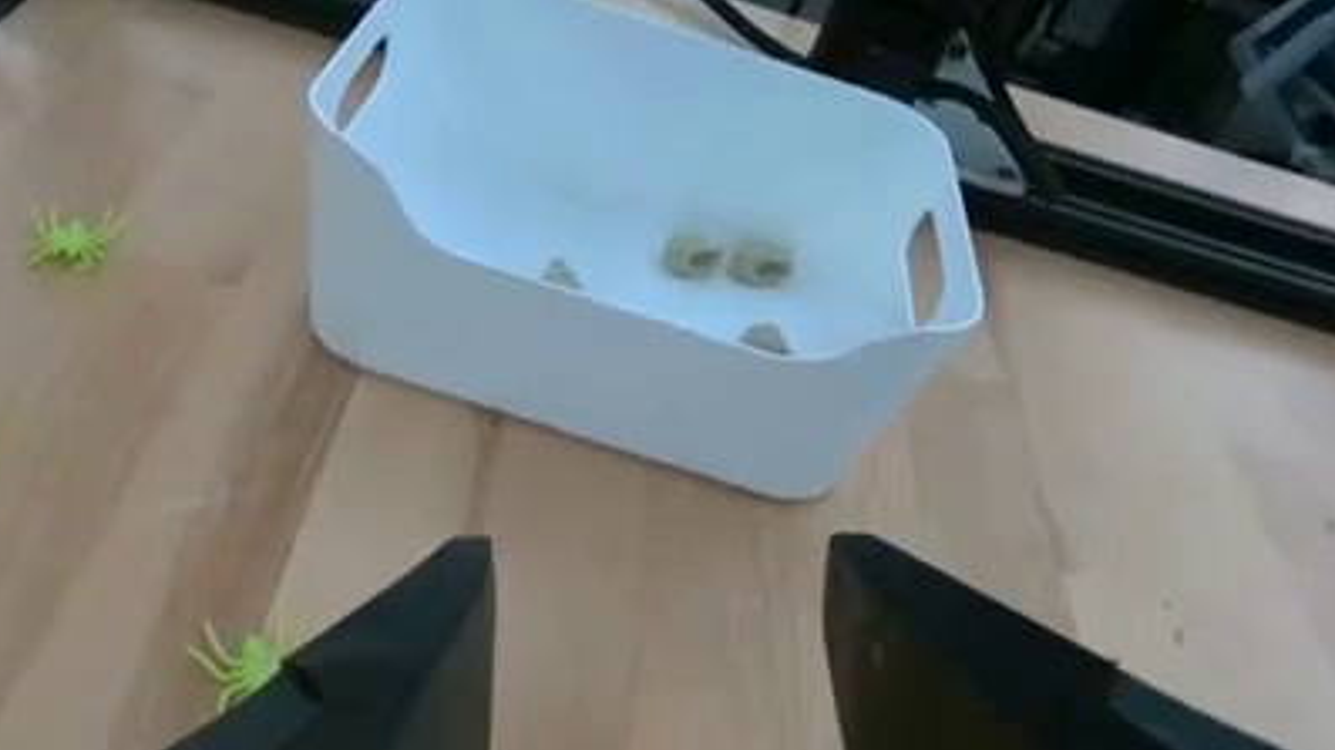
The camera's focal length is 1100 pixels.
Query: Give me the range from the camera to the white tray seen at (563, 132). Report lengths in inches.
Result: Approx. 16.1 in.
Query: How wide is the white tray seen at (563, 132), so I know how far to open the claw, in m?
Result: Approx. 0.178 m.
